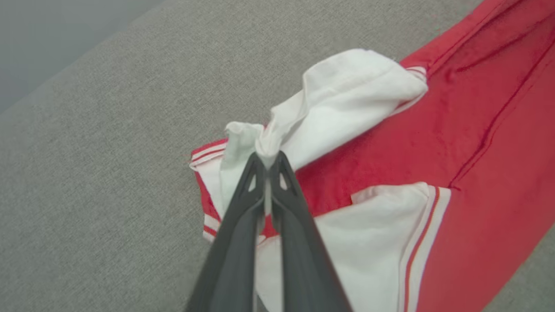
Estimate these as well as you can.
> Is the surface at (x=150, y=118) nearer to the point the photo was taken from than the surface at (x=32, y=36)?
Yes.
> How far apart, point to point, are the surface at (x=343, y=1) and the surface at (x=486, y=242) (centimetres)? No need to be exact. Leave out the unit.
24
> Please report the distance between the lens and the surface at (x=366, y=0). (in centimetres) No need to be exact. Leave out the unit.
25
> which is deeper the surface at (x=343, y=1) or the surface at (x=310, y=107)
surface at (x=343, y=1)
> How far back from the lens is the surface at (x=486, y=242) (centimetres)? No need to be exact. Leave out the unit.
18
